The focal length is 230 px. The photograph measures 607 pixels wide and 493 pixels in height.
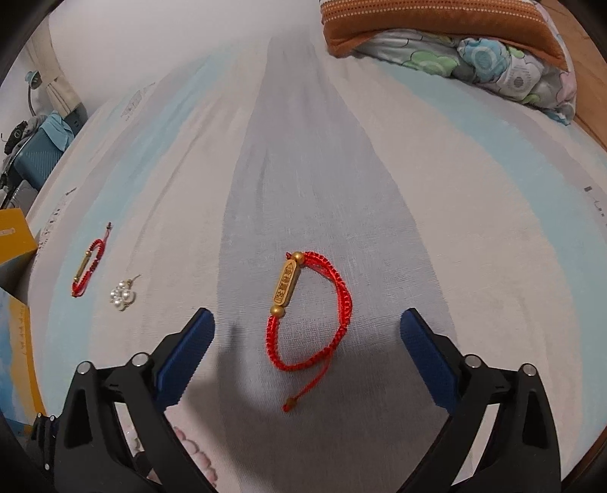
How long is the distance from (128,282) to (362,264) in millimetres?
194

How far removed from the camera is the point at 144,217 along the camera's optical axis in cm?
20.6

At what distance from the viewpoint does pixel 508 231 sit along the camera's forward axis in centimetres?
14.7

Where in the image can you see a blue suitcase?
(34,159)

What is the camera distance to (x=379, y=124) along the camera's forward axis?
250mm

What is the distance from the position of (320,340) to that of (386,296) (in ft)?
0.160

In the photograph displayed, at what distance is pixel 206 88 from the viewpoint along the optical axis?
0.446 meters

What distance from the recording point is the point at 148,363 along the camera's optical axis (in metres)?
0.060

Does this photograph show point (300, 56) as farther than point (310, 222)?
Yes

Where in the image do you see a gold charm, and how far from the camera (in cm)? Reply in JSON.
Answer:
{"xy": [287, 283], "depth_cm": 14.1}

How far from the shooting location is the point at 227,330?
0.444 ft

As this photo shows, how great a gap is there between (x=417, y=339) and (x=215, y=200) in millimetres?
194

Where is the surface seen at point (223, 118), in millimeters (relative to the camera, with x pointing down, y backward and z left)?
(-210, -320, 140)

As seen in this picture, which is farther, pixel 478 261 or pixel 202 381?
pixel 478 261

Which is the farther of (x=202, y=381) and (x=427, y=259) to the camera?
(x=427, y=259)

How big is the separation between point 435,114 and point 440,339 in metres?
0.325

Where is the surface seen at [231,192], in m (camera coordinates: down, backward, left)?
(-0.050, -0.203, 0.071)

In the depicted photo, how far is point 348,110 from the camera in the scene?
27.8 cm

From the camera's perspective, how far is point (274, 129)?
0.266m
